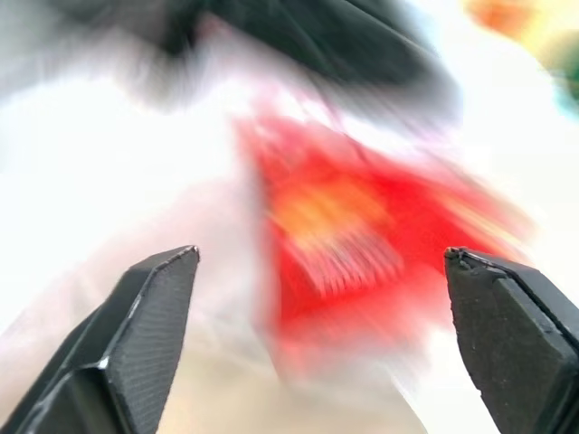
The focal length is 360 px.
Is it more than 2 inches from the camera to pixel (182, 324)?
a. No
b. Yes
b. Yes
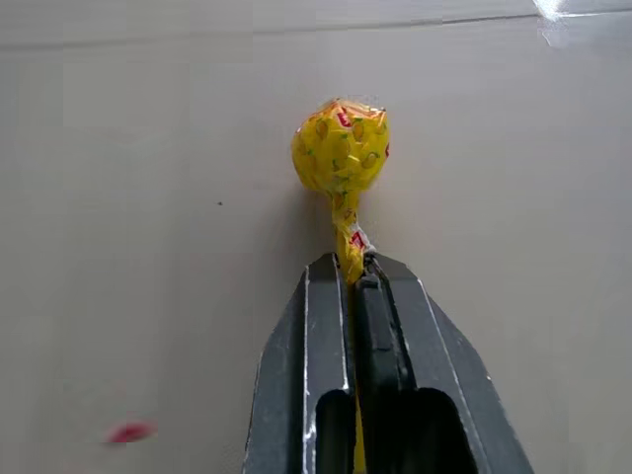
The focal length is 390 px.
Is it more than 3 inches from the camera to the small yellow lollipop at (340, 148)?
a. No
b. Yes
b. Yes
